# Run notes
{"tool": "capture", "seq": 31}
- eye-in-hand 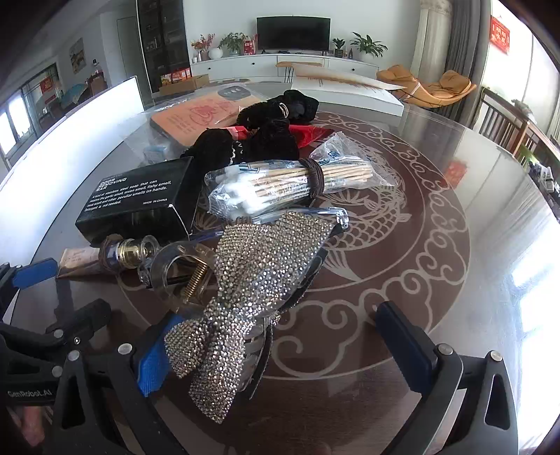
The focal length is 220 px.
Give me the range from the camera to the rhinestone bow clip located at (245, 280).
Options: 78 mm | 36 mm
78 mm
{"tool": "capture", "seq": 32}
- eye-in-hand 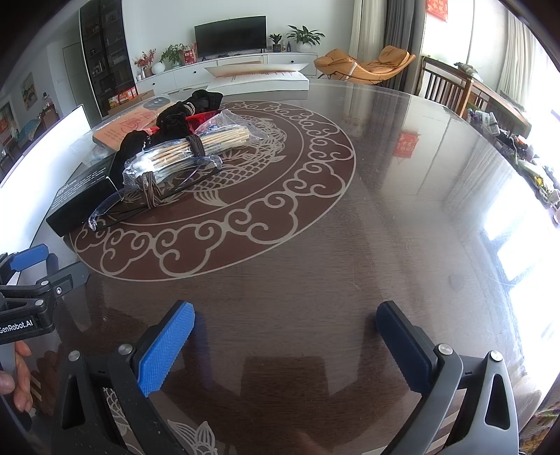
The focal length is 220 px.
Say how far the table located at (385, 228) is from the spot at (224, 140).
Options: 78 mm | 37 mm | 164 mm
164 mm
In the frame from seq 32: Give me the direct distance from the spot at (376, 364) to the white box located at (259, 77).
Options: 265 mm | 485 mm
485 mm
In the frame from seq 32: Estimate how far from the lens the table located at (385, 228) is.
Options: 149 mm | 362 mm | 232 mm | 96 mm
149 mm
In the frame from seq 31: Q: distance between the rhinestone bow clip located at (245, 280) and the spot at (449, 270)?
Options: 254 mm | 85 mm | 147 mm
147 mm
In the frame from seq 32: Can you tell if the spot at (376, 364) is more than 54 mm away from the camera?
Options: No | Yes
Yes
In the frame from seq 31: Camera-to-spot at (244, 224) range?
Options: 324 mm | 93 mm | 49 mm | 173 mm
93 mm
